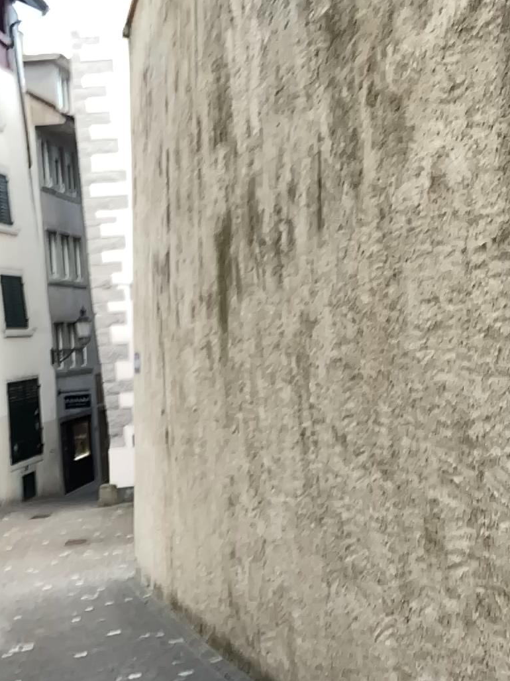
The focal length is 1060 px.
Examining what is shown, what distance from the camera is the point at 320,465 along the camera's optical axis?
15.9ft

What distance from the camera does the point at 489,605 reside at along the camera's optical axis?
309 cm

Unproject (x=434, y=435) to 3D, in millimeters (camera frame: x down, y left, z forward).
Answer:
(311, -586, 3432)

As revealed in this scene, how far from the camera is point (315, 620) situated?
503 cm

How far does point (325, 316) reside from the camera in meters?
4.68

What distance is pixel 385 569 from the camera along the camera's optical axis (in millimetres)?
4012

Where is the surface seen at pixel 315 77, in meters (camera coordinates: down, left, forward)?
(-1.16, -0.27, 4.65)

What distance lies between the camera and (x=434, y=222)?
3.31m

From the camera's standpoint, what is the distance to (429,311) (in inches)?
134

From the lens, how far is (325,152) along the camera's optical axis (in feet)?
14.8

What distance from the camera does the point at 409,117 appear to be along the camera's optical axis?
3.49m
